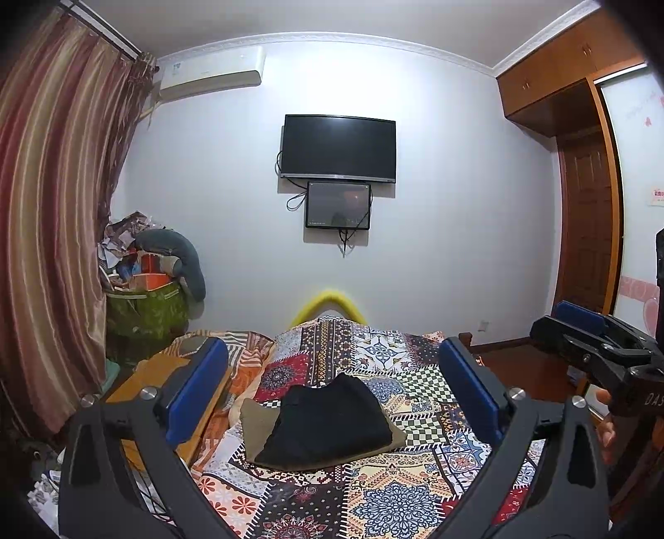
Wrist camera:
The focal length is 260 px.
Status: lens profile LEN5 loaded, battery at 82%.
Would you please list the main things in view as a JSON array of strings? ["black folded garment", "tan garment", "patchwork-patterned bed cover", "large wall-mounted screen", "smaller wall-mounted screen", "air conditioner", "striped curtain", "green container piled with items", "yellow curved object", "wooden cabinets", "brown door", "gripper jaws with blue pads"]
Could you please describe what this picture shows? A dark folded garment lies on top of a tan one on a patchwork-patterned bed cover, between the blue-padded jaws of a gripper, in a room with screens on the wall, a striped curtain and an air conditioner.
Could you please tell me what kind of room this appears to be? A bedroom
Figure out whether the point at 328,418 or the TV at 338,147 is nearer the camera. point at 328,418
I need to know which is nearer the camera, the spot at 295,81 or the spot at 397,370. spot at 397,370
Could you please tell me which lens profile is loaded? LEN5
